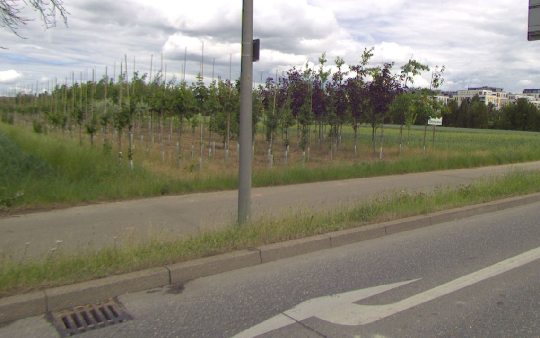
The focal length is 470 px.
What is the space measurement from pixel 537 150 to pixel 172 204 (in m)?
23.1

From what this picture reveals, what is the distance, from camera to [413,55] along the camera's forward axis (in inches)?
1009

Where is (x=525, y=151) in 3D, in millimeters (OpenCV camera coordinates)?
(14022, -884, 24596)

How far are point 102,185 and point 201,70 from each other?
20.0 ft

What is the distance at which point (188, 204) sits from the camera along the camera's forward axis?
34.8 feet

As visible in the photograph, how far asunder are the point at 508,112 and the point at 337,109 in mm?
56579

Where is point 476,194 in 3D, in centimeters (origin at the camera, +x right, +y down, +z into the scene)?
(378, 46, 832)

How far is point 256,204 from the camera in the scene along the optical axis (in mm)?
10756

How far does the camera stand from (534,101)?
224ft

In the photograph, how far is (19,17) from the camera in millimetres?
11129

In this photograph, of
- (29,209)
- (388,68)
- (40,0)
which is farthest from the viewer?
(388,68)

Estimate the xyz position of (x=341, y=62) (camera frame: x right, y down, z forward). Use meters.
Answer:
(4.73, -6.69, 30.09)

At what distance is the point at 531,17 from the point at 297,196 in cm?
949

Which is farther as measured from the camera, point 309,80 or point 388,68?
point 309,80

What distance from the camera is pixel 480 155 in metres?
21.7

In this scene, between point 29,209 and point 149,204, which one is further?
point 149,204

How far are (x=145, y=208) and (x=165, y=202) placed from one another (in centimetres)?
81

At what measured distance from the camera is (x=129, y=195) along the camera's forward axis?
11704 millimetres

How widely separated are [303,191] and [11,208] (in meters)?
6.64

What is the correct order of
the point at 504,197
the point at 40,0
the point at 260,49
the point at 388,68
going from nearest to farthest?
the point at 260,49
the point at 504,197
the point at 40,0
the point at 388,68

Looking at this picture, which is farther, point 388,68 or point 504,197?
point 388,68

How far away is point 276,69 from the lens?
1755cm

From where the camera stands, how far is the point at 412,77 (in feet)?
83.7
